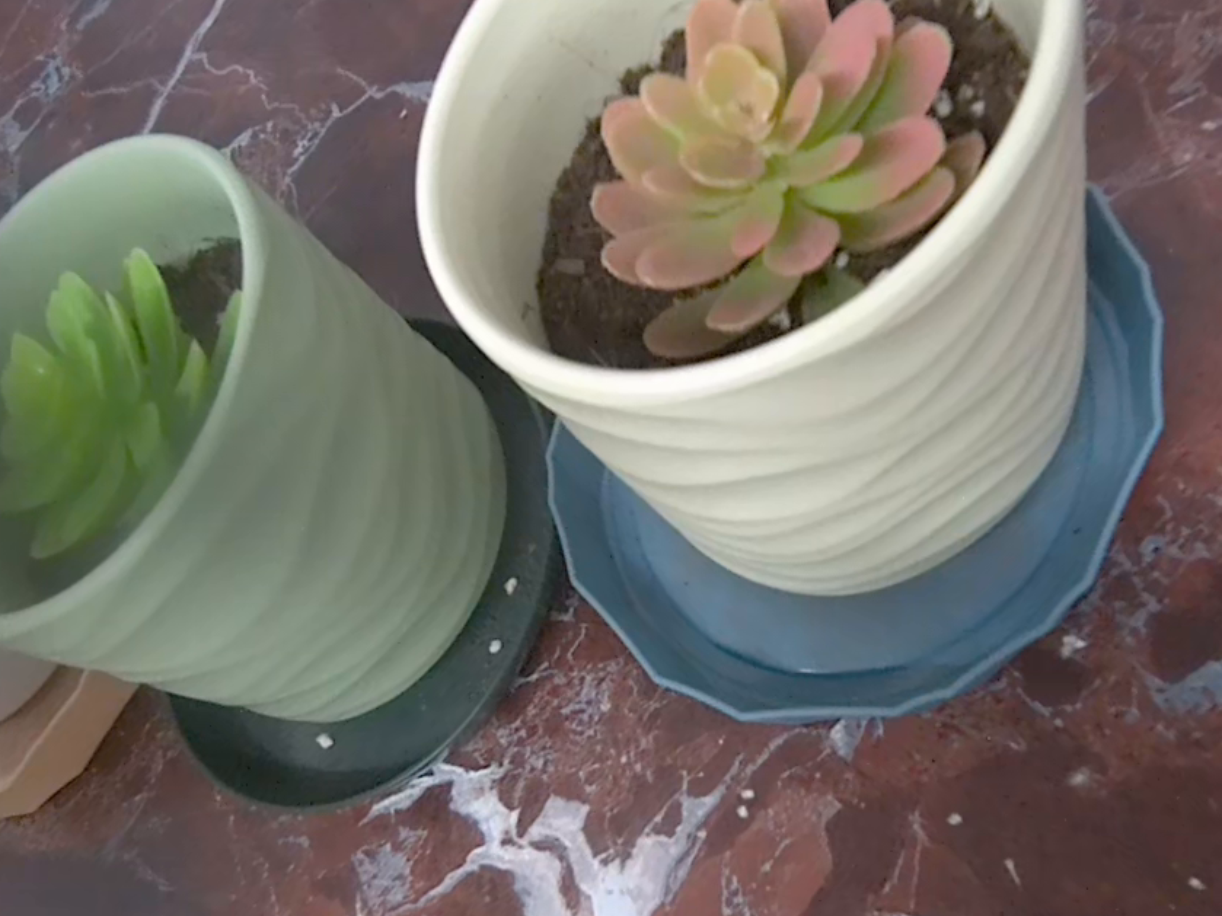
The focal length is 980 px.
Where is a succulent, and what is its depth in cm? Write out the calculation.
Pixel: (781, 158)
Opposite edges: (609, 234), (945, 34)
Span in the image = sqrt((945 - 609)^2 + (234 - 34)^2) = 391 px
True span: about 6.3 cm
Depth = focal length * true span / span in the image = 980 * 6.3 / 391 = 15.8 cm
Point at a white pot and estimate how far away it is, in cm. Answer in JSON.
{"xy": [829, 455], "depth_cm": 14.9}
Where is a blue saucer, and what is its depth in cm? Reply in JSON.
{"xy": [771, 654], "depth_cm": 22.1}
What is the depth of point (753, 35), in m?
0.153
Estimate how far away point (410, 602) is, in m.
0.226
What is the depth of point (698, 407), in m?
0.134
